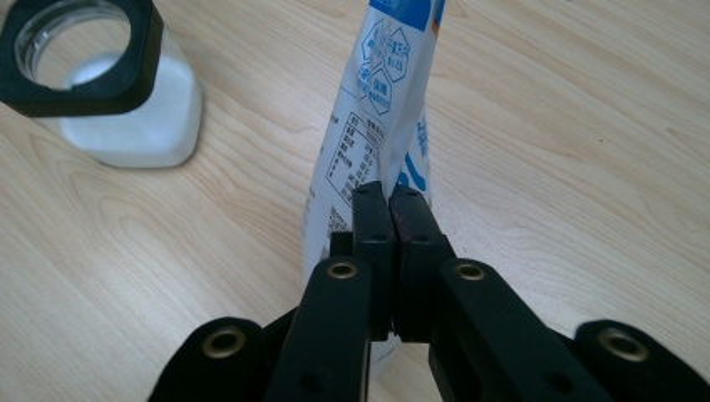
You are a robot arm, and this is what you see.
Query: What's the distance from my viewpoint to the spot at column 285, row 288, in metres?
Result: Roughly 0.219 metres.
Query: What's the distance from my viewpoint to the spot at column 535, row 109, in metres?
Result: Roughly 0.264 metres.
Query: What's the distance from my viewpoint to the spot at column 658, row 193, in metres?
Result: Roughly 0.243 metres.
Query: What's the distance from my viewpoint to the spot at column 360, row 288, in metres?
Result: Roughly 0.069 metres.
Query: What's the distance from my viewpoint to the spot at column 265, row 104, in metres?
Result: Roughly 0.263 metres.
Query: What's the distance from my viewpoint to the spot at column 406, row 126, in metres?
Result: Roughly 0.106 metres.
